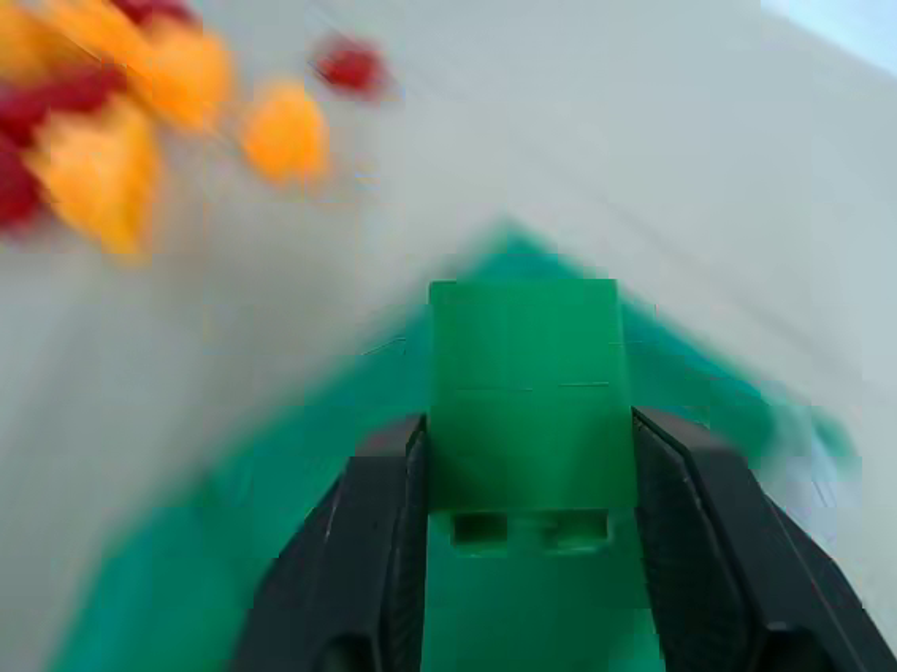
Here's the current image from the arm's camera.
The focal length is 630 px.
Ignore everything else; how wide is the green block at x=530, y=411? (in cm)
Around 2.9 cm across.

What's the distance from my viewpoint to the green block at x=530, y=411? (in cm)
I'd say 9.1 cm.

